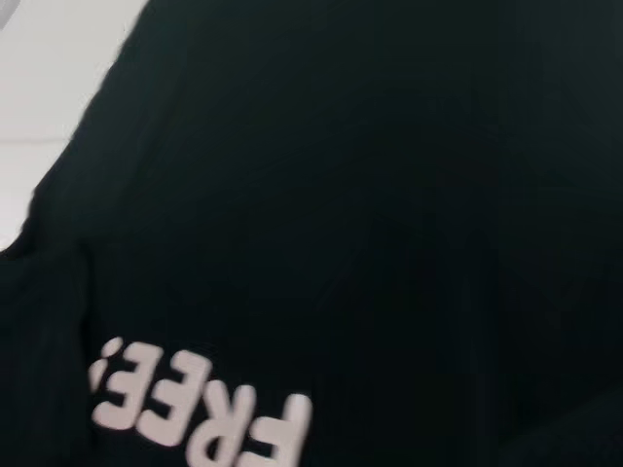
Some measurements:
> What distance separates the shirt @ (x=389, y=195) from the camera?
1: 14.2 in
2: 6.7 in
3: 30.1 in
1
> Are the camera and the spot at (x=363, y=110) separated by more than 7.9 in?
1: Yes
2: No
1
> Looking at this photo, what's the depth of the spot at (x=595, y=317)?
1: 18.0 in
2: 10.7 in
2
